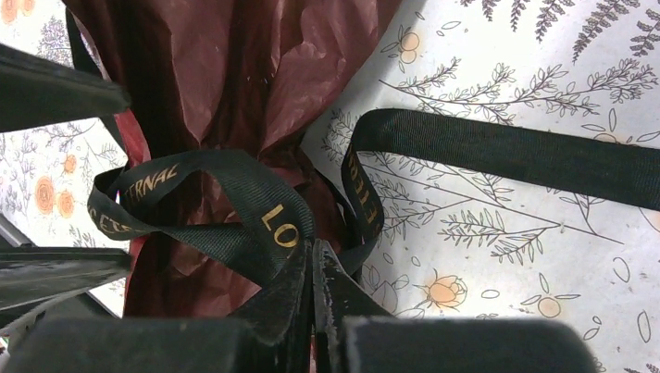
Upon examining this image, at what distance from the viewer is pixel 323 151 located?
24.2 centimetres

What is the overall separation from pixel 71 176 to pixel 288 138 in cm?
28.6

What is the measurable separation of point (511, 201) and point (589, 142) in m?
0.041

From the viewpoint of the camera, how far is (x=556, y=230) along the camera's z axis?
186 mm

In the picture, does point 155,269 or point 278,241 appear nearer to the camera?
point 278,241

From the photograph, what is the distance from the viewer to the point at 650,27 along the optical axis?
171mm

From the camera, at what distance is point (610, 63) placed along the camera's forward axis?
177mm

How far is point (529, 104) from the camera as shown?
0.628 feet

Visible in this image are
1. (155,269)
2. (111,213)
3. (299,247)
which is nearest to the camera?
(299,247)

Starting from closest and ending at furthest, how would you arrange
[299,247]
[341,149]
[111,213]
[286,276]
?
[286,276], [299,247], [111,213], [341,149]

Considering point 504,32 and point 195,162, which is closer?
point 195,162

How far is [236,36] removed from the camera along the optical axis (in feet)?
0.632

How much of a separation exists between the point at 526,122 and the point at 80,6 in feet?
0.690

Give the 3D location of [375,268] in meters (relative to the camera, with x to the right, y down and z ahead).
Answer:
(0.025, 0.047, 0.226)

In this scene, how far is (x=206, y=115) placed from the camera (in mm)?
185

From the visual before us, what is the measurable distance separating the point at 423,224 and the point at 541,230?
55mm

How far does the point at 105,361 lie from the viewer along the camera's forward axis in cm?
3.1

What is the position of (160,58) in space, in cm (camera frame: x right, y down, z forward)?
(-7.9, -5.9, 18.4)

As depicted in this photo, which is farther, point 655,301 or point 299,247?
point 655,301

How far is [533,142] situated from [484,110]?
1.09 inches

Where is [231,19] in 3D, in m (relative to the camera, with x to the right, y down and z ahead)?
(-0.046, -0.078, 0.189)

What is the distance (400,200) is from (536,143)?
7.1 cm

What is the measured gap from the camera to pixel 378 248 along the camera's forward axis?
0.226 m
